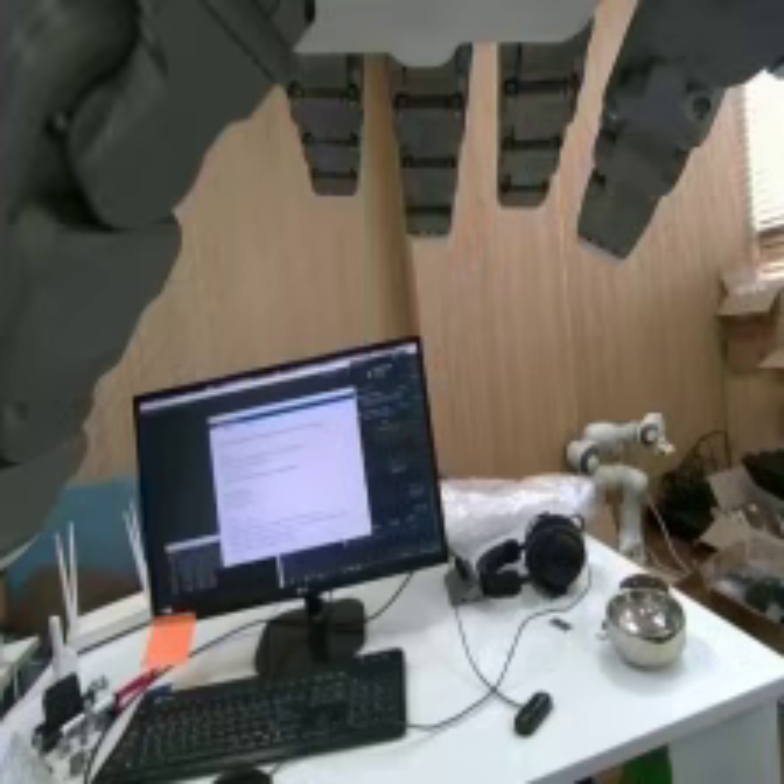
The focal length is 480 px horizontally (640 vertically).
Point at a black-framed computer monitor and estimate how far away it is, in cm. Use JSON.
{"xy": [292, 481], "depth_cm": 89.3}
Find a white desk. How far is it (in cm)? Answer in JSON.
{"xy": [603, 708], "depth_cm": 64.2}
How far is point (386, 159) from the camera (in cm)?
265.7
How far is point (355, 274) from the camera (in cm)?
265.8
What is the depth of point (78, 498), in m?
2.31
